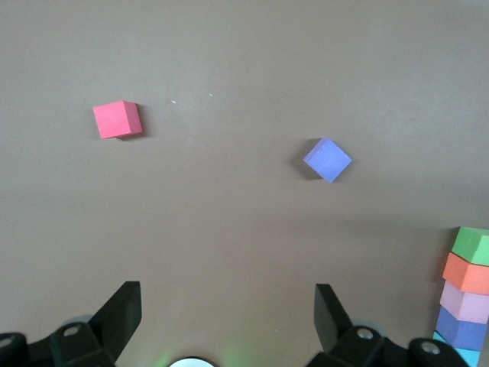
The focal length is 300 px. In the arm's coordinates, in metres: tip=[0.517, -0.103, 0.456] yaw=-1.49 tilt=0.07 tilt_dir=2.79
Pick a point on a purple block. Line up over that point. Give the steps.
Purple block: pixel (326, 158)
Where the gripper would land: (248, 182)
Gap right in the image ≈ 0.147 m
Gap up in the image ≈ 0.051 m
Image right, in the arm's axes = (cos(yaw), sin(yaw)) = (cos(-1.49), sin(-1.49)) = (0.081, -0.997)
Image up, in the arm's axes = (-sin(yaw), cos(yaw)) = (0.997, 0.081)
Move = gap right × image right + gap up × image up = 0.147 × (0.081, -0.997) + 0.051 × (0.997, 0.081) = (0.063, -0.142) m
Goal = tip + move = (0.517, -0.103) + (0.063, -0.142) = (0.580, -0.245) m
Length of the move = √(0.063² + (-0.142)²) = 0.155 m
Lined up before the move (within 0.02 m)? 0.155 ≥ 0.02, so no
